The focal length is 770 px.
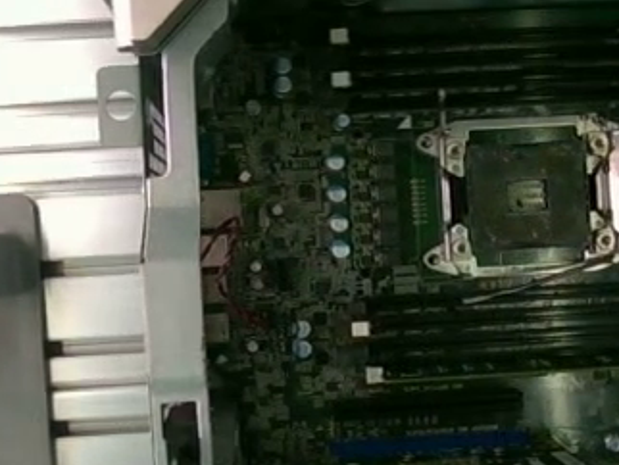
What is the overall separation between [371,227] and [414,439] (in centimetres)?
10.1

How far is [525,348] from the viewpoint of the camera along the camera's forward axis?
14.59 inches

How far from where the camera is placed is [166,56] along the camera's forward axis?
22.5 centimetres

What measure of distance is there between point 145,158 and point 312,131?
150 mm

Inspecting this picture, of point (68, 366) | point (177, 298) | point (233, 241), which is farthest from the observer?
point (68, 366)

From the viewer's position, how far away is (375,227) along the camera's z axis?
365 millimetres

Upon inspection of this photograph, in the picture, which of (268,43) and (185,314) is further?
(268,43)

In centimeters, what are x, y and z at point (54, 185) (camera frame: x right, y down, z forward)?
(-12.7, -2.4, 37.4)

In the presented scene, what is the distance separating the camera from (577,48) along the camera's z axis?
0.373 meters

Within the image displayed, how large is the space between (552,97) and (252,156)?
147 mm

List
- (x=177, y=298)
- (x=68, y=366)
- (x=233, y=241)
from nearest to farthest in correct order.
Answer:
(x=177, y=298), (x=233, y=241), (x=68, y=366)

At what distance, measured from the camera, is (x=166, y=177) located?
225 mm

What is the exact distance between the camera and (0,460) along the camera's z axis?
14.38 inches

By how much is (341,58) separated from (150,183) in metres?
0.156

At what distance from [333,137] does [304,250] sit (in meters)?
0.056

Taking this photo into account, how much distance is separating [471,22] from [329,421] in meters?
0.203

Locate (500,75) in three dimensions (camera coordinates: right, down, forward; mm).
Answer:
(91, -75, 370)

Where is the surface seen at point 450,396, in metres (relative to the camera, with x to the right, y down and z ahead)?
(0.066, 0.078, 0.369)

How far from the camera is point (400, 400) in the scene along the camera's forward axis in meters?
0.366

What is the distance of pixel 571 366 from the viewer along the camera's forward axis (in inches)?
14.57

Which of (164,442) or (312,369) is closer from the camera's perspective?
(164,442)

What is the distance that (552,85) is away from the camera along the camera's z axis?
372 mm

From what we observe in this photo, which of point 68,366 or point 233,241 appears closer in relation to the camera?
point 233,241
